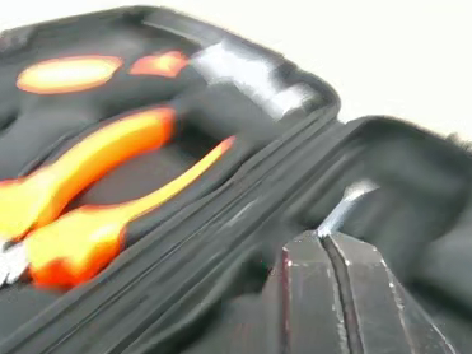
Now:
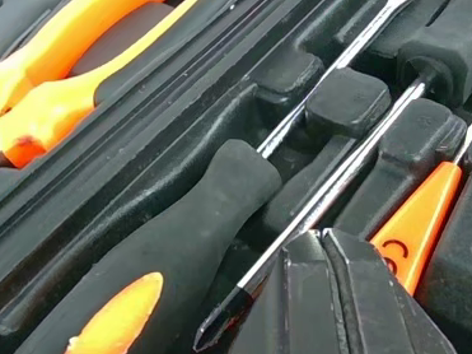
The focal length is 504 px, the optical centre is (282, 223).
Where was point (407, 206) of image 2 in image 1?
out of view
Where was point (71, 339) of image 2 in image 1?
out of view
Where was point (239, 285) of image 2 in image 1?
out of view
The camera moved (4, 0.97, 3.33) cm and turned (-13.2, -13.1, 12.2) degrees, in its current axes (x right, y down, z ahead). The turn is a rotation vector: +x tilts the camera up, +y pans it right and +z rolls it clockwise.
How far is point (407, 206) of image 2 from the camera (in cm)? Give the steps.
Match in image 1: out of view, so can't triangulate
Depth by eye ≈ 10.9 cm
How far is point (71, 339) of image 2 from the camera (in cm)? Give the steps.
Match in image 1: out of view, so can't triangulate
Depth by eye ≈ 9.1 cm
